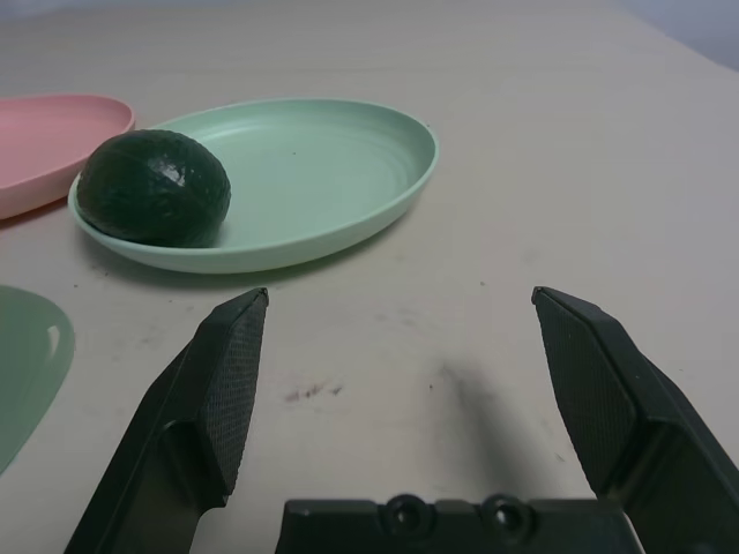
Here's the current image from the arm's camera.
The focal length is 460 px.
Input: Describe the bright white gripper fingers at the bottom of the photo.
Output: The gripper fingers are black, not white, and have textured inner pads.
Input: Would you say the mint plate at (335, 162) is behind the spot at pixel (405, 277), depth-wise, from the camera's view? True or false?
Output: True.
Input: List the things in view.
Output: A dark green avocado on a mint plate, part of a pink plate, part of another green dish, a pale tabletop and a black gripper are in view.
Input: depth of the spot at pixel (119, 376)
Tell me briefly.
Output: Roughly 6 in.
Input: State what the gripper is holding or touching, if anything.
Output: Nothing; it's open and empty.
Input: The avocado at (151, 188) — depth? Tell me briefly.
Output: Close to 7 in.
